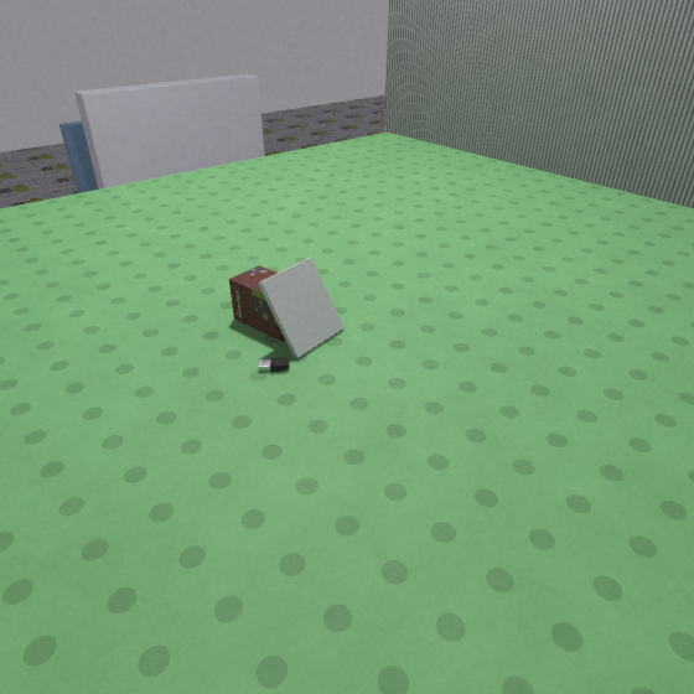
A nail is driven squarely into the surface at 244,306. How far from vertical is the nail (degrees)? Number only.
90

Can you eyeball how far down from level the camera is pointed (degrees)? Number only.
34

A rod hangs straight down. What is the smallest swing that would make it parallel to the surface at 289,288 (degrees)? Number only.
32

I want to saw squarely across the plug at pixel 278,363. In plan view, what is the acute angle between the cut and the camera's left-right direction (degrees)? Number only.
86

